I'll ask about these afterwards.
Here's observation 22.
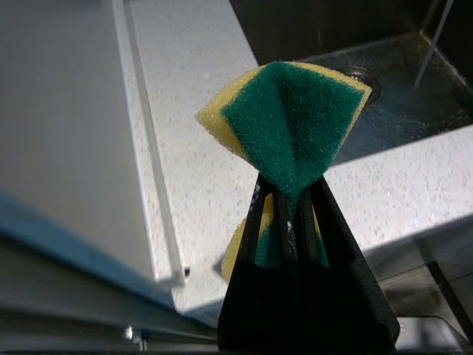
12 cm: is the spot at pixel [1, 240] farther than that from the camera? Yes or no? yes
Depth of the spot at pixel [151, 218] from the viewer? about 29.8 cm
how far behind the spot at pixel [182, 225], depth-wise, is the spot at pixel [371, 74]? about 38.3 cm
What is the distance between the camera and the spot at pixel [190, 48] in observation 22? about 46.5 cm
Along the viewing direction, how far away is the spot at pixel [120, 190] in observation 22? about 25.1 cm
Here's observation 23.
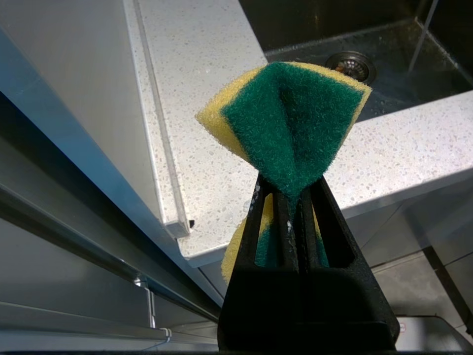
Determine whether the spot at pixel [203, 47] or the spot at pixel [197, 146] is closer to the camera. the spot at pixel [197, 146]
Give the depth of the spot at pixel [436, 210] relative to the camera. about 49.5 cm
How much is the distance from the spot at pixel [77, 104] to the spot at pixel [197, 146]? about 21.7 cm
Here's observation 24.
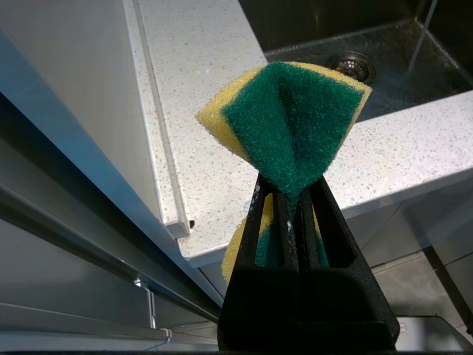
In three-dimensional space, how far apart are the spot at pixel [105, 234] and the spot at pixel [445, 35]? about 83.8 cm
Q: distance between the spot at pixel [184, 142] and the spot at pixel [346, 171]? about 19.0 cm
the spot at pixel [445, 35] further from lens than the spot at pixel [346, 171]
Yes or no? yes
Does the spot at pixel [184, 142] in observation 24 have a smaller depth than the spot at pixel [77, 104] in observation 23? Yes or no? no
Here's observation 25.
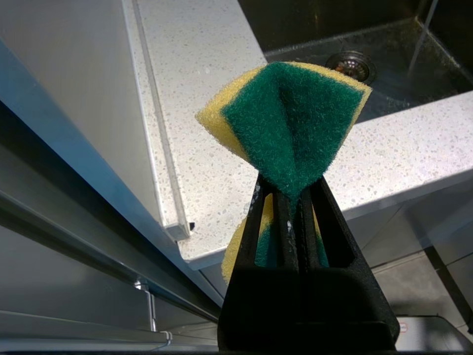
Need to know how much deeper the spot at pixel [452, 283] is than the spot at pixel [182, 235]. about 69.1 cm
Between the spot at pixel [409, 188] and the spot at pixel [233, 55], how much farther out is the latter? about 11.7 cm
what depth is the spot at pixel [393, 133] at about 37.0 cm
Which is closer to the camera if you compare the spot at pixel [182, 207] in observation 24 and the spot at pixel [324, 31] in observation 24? the spot at pixel [182, 207] in observation 24
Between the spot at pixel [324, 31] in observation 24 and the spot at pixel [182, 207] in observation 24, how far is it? about 60.9 cm
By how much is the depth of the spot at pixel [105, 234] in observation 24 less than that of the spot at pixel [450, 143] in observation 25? 9.4 cm
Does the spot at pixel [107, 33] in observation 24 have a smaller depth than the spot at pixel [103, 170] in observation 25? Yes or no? no
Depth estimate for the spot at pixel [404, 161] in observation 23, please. about 35.2 cm
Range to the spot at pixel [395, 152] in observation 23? about 35.9 cm
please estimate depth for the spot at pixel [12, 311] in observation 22 about 17.5 cm
